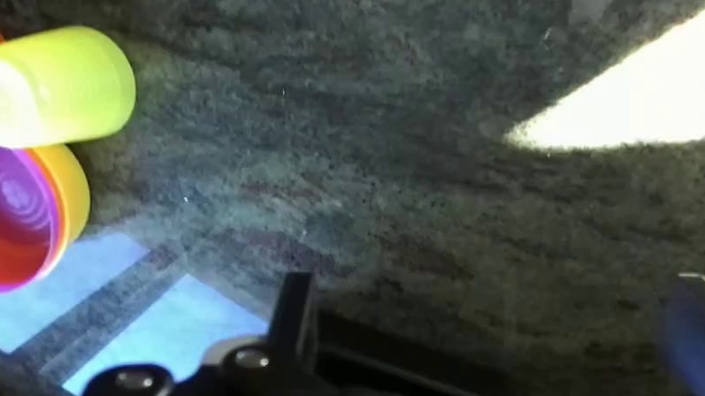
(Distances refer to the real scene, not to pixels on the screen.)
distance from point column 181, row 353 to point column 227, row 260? 95 mm
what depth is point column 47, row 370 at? 550 mm
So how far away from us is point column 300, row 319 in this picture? 131 mm
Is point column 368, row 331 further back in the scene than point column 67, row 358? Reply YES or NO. NO
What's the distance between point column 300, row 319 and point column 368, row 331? 340 mm
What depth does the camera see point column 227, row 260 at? 483 mm
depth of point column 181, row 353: 515 mm
